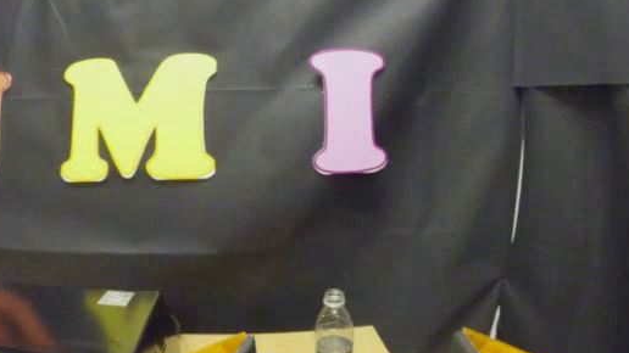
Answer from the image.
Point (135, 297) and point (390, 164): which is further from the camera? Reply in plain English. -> Point (390, 164) lies farther out.
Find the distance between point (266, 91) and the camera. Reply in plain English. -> Roughly 79.7 cm from the viewpoint.
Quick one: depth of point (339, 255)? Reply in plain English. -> It's 84.2 cm away.
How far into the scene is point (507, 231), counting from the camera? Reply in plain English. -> 88.9 cm, roughly.
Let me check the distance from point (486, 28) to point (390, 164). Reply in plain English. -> It comes to 45.4 cm.
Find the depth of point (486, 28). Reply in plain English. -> Somewhere near 83.2 cm.
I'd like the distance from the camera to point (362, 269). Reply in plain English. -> That's 85.2 cm.
